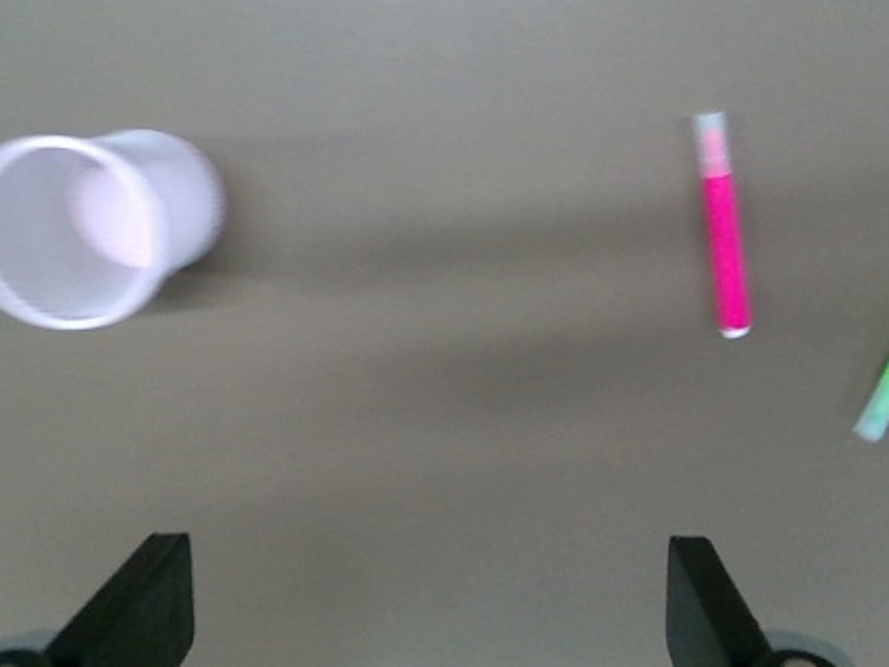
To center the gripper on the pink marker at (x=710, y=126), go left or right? right
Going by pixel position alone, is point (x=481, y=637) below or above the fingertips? below
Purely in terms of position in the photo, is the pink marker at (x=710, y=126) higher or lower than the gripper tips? higher
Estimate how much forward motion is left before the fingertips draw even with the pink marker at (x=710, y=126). 29.9 cm
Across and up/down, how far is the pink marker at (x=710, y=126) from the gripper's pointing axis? 13.7 cm right; 10.5 cm up
